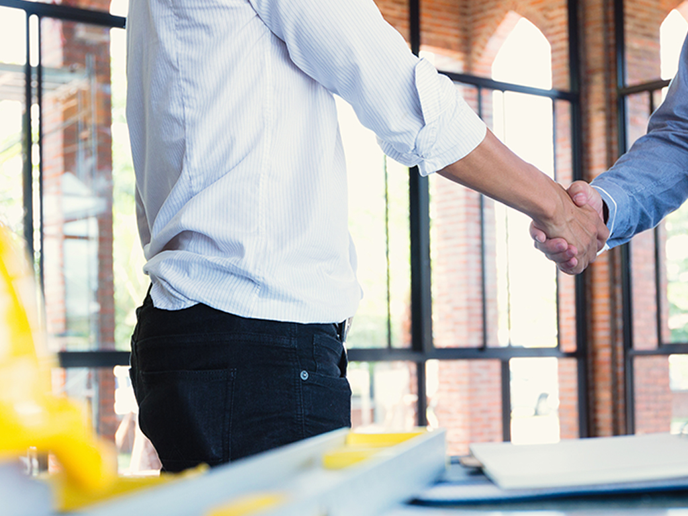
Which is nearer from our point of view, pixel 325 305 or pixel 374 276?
pixel 325 305

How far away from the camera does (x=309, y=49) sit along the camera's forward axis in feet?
4.38

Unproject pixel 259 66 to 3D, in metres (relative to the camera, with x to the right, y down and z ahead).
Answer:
(-0.12, -0.27, 1.33)

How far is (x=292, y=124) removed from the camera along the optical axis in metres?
1.33

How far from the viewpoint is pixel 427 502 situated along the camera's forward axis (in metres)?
0.54

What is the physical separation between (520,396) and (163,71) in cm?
561

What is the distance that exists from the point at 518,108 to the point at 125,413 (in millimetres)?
3512

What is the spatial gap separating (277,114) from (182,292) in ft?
0.93

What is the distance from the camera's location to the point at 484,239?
6.63 meters

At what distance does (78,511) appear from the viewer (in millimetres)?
399

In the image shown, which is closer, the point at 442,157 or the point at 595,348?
the point at 442,157

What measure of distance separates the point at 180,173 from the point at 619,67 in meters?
6.05

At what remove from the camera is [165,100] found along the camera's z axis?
4.51 feet

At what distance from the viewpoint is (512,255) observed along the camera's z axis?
22.1 ft

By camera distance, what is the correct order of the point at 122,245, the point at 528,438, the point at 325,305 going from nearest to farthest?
the point at 325,305 → the point at 122,245 → the point at 528,438

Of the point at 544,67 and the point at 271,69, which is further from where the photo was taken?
the point at 544,67

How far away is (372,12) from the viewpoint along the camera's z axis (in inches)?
54.5

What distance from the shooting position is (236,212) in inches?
50.3

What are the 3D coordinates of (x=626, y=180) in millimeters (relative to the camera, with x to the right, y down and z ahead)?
(553, -152, 1753)

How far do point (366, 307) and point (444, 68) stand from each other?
186 centimetres

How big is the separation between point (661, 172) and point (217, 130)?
0.85 m

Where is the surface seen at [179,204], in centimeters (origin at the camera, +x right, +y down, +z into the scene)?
(-23, -8, 133)

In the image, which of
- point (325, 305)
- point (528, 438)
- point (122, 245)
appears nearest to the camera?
point (325, 305)
